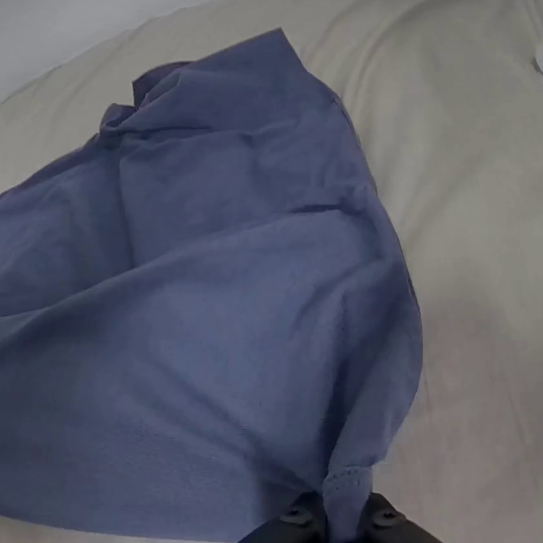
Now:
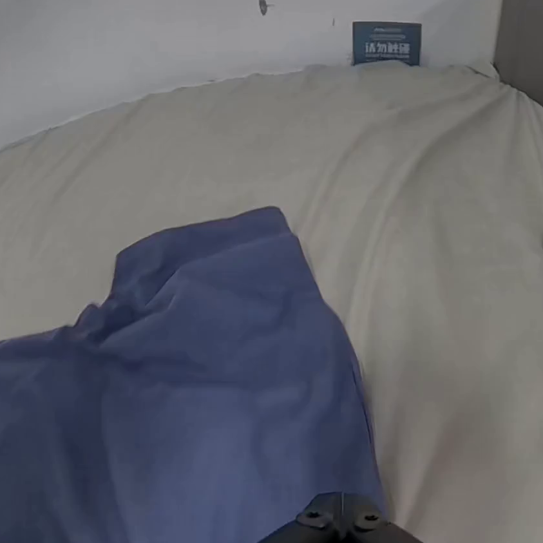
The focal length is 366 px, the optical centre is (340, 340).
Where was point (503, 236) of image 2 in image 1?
[492, 56]
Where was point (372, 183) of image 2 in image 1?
[365, 29]
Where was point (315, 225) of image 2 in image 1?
[313, 58]
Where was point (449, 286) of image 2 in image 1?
[439, 83]
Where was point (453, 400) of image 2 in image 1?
[448, 151]
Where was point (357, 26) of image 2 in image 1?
out of view
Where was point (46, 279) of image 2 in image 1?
[63, 149]
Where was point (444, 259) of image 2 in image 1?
[434, 68]
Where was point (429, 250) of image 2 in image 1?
[420, 63]
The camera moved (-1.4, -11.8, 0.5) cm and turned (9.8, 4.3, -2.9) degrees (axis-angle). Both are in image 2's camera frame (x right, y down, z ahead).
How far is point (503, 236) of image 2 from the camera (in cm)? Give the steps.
Same point in image 1: (492, 56)
Lens distortion: too large to triangulate
Depth ~ 30.7 cm
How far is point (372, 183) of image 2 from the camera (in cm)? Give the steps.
Same point in image 1: (365, 29)
Lens distortion: too large to triangulate
Depth ~ 35.2 cm
